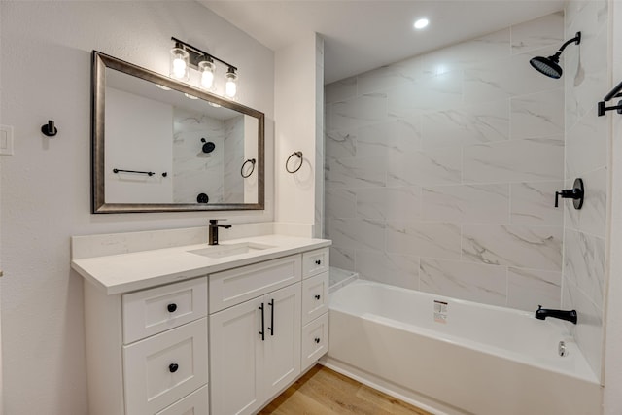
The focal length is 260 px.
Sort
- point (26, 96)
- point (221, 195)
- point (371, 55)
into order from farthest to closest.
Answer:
point (371, 55) > point (221, 195) > point (26, 96)

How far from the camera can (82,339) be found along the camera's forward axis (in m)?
1.24

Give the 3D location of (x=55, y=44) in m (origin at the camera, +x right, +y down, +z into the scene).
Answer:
(-1.14, -0.73, 1.17)

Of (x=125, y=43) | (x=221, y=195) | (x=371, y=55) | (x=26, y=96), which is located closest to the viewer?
(x=26, y=96)

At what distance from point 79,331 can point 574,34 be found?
10.3 feet

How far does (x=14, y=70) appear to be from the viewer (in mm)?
1070

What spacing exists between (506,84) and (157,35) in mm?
2399

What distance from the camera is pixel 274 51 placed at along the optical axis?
2270 mm

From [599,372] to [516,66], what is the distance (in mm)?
1945

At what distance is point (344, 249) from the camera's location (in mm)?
2787

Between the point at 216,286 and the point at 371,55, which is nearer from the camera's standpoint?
the point at 216,286

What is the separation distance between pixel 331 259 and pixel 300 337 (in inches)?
50.8

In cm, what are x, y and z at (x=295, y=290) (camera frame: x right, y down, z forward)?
(-9, 51, 162)

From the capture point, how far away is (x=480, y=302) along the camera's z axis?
2.08 metres

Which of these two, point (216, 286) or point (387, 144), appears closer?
point (216, 286)

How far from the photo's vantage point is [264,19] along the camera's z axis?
1.89 meters

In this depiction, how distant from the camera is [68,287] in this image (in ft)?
3.94

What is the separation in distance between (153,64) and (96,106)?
16.8 inches

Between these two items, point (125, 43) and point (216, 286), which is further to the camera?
point (125, 43)

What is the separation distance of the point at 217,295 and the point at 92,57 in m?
1.30

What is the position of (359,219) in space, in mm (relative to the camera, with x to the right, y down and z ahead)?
(494, 120, 2682)

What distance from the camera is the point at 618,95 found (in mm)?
956

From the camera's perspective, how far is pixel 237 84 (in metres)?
1.99
